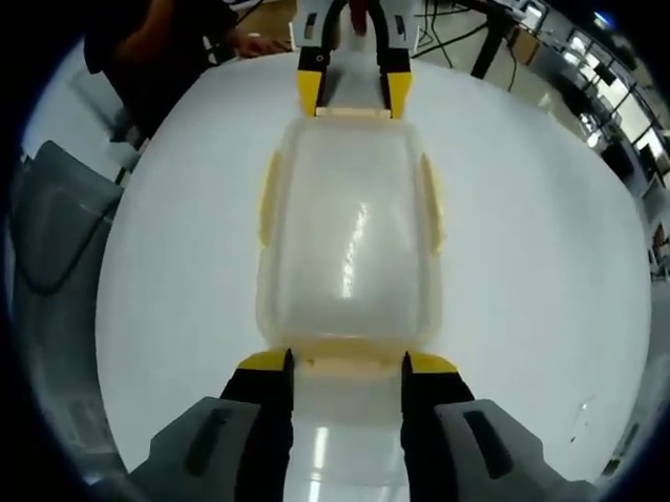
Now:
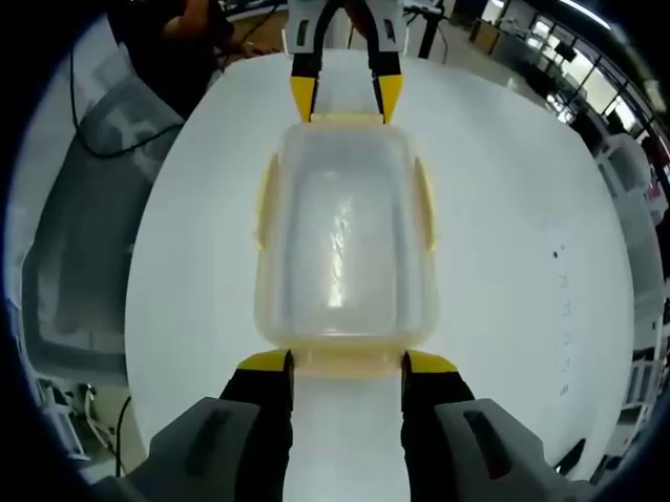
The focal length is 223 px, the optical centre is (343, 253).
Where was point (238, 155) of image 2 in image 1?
[164, 328]
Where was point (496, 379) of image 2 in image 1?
out of view
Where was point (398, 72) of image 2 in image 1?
moved
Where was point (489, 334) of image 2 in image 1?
out of view
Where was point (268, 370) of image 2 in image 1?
on the gripper
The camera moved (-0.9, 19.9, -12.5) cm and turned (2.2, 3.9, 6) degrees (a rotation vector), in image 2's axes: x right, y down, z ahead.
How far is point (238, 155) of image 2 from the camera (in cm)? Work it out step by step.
Same point in image 1: (164, 328)
Lens distortion: too large to triangulate
Estimated depth ≈ 23.7 cm
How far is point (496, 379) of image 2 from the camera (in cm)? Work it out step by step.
Same point in image 1: out of view, so can't triangulate
Estimated depth ≈ 16.7 cm
